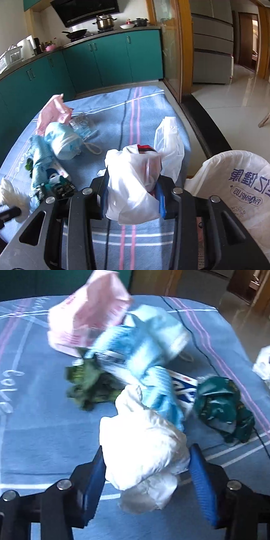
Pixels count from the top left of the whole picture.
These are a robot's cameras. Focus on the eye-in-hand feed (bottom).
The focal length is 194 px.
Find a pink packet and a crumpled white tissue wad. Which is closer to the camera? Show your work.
Pink packet: at (90, 317), depth ≈ 23.3 cm
Crumpled white tissue wad: at (140, 446), depth ≈ 9.7 cm
Compare the depths: 9.7 < 23.3
Closer: crumpled white tissue wad
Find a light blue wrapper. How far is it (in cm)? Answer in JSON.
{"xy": [152, 374], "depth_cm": 17.3}
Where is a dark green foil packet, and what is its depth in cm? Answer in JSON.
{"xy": [222, 405], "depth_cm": 16.1}
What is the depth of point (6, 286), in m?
1.049
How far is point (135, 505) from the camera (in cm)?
10.2
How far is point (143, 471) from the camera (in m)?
0.092
